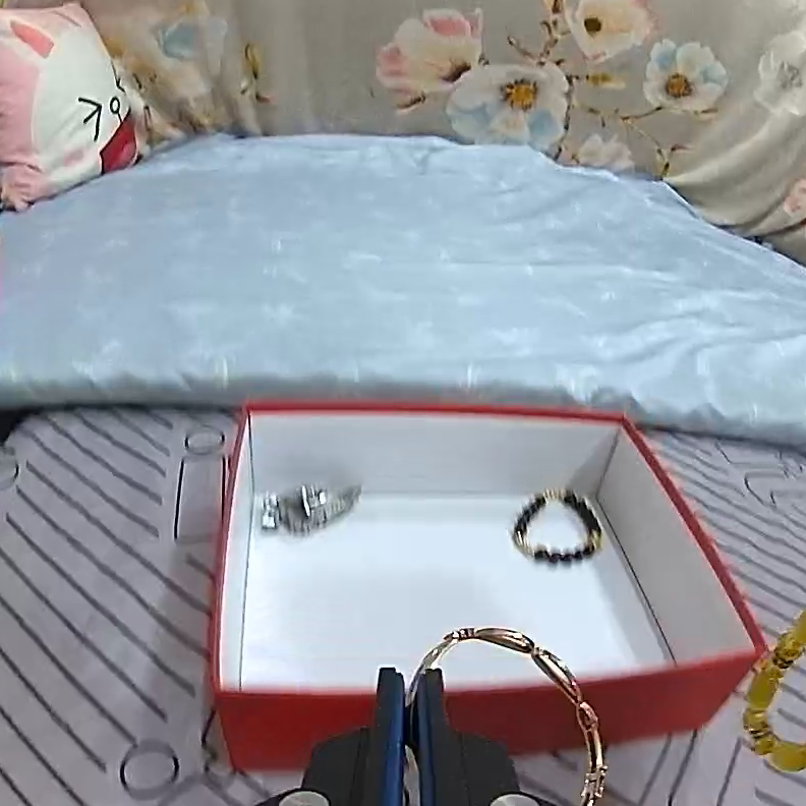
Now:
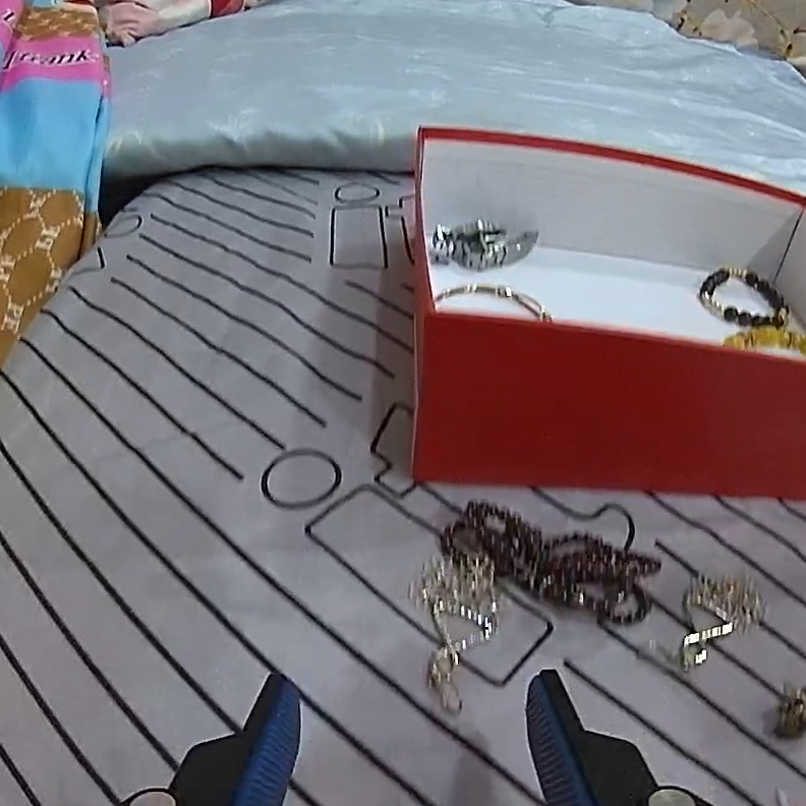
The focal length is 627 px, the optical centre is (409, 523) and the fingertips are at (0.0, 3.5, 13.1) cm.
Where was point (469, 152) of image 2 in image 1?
[291, 422]
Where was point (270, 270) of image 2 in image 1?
[123, 544]
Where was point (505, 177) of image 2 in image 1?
[326, 439]
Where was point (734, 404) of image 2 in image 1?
[489, 717]
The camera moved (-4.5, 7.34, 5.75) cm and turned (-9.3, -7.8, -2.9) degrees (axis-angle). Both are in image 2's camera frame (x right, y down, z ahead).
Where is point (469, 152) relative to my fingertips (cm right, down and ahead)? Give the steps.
Match in image 1: (291, 422)
Lens distortion: too large to triangulate
Estimated depth ≈ 27.5 cm
Right of the camera ≈ 3.0 cm
Down from the camera ≈ -18.7 cm
Offset = (right, down, depth) − fingertips = (3.0, -18.7, 27.5) − (0.0, 3.5, 13.1) = (3.0, -22.2, 14.4) cm
Is that point where the fingertips would close? no
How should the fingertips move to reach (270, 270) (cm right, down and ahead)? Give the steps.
Match in image 1: (123, 544)
Lens distortion: too large to triangulate
Estimated depth ≈ 28.3 cm
Right of the camera ≈ -6.8 cm
Down from the camera ≈ -12.3 cm
Offset = (right, down, depth) − fingertips = (-6.8, -12.3, 28.3) − (0.0, 3.5, 13.1) = (-6.8, -15.8, 15.2) cm
Is that point where the fingertips would close? no
